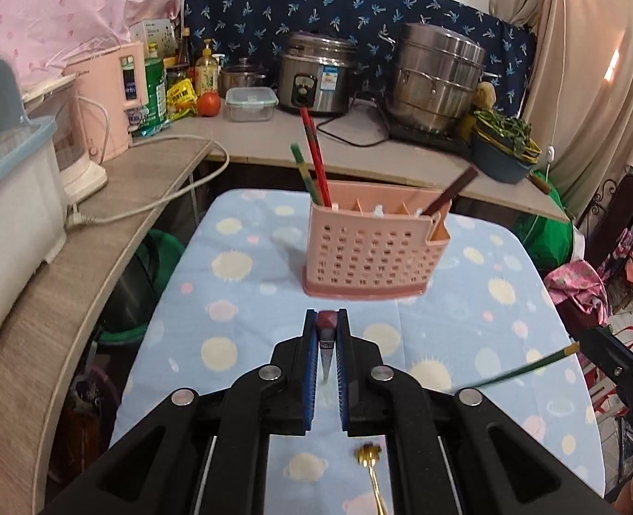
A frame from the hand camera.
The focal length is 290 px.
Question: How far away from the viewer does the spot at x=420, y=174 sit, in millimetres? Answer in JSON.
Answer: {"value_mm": 629}

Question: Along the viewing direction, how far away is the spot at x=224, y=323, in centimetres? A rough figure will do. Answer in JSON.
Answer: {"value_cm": 34}

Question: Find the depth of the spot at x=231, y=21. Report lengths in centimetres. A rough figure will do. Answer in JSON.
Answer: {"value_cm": 79}

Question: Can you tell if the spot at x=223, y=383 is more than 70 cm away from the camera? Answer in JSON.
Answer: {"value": false}

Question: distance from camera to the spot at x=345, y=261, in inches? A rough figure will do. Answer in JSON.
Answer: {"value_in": 14}

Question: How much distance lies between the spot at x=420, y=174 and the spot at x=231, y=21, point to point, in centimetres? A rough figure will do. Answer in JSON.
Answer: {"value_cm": 93}

